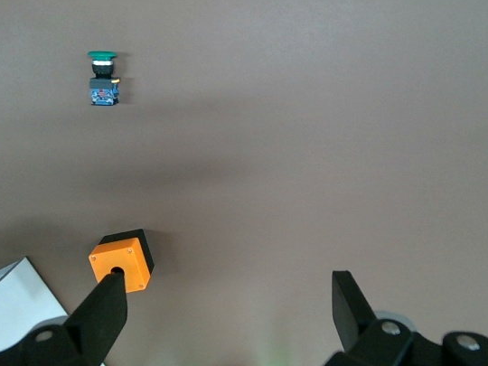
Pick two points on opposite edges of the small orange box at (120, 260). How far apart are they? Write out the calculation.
Actual size ~ 10.0 cm
Edges: (113, 234), (130, 292)
Size in the image = sqrt((130 - 113)**2 + (292 - 234)**2) = 60 px
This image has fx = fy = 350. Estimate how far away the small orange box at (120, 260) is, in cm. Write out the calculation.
Distance = focal length * actual size / size in the image = 350 * 10.0 / 60 = 58.3 cm
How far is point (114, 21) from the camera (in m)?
0.52
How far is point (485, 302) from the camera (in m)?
0.67
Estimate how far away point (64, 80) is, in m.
0.54
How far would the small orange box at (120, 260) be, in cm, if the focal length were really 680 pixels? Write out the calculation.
Distance = focal length * actual size / size in the image = 680 * 10.0 / 60 = 113.3 cm
